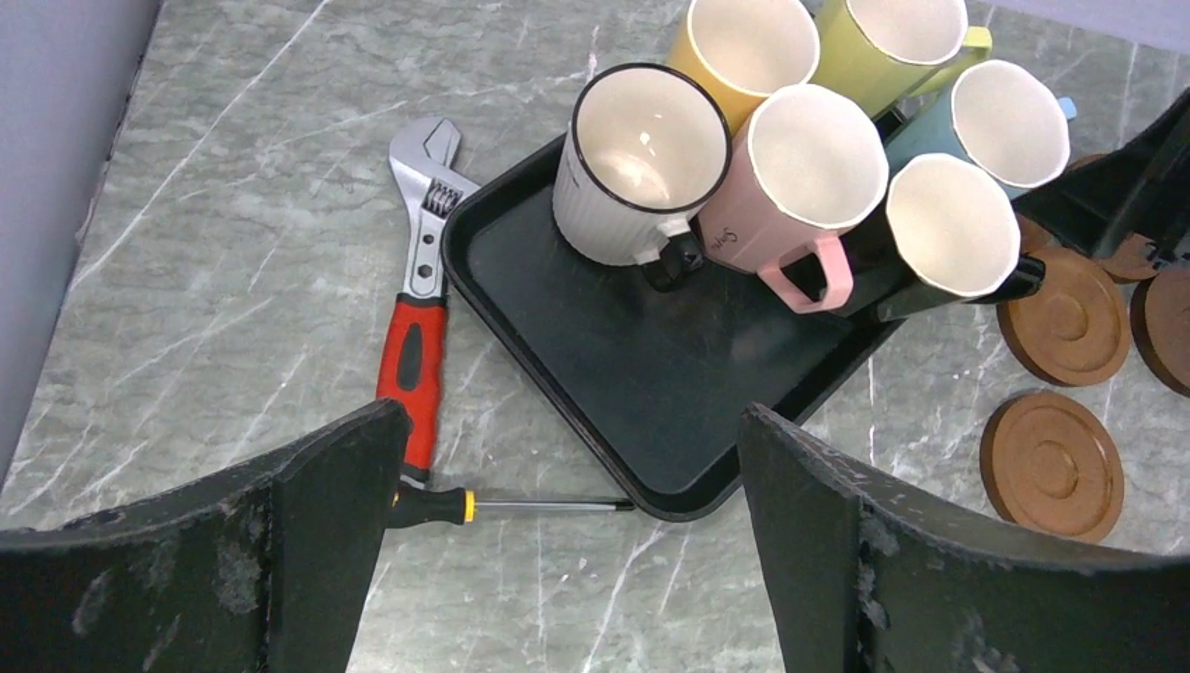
Looking at the pink cup and the red-handled wrench, the camera sits closer to the pink cup.
Looking at the screwdriver and the tray, the camera sits closer to the screwdriver.
Measured along its longest side, the pink cup is about 111 mm.
